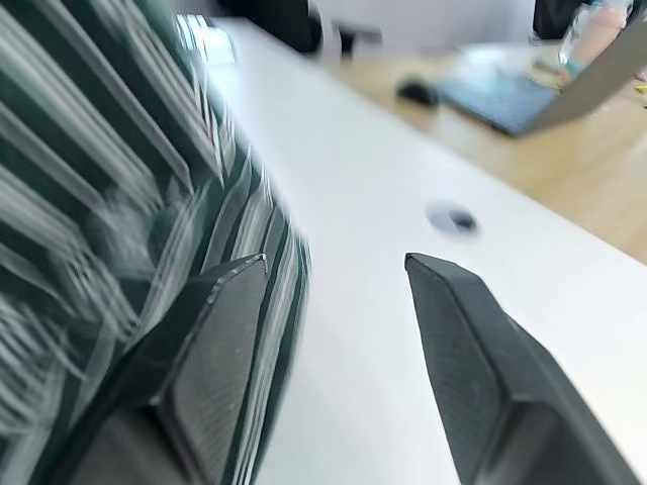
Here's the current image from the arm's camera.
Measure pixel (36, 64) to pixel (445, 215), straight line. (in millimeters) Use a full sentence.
The 3D distance between pixel (36, 64) and pixel (445, 215) comes to 344 mm.
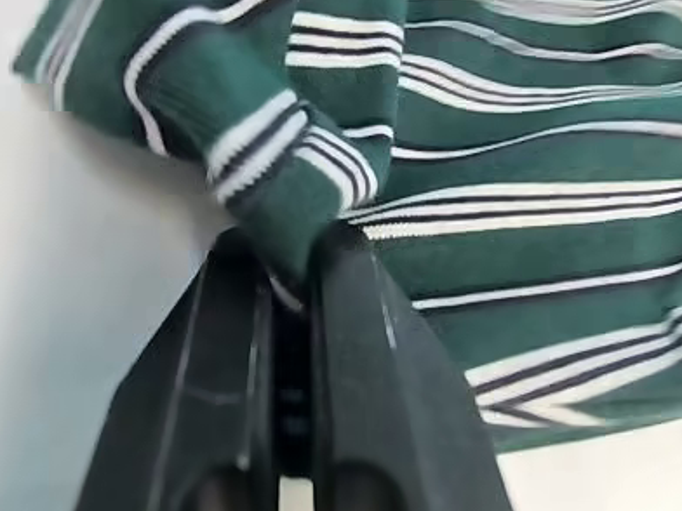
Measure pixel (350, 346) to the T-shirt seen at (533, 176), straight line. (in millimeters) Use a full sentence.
The 3D distance between pixel (350, 346) and the T-shirt seen at (533, 176) comes to 84 mm.
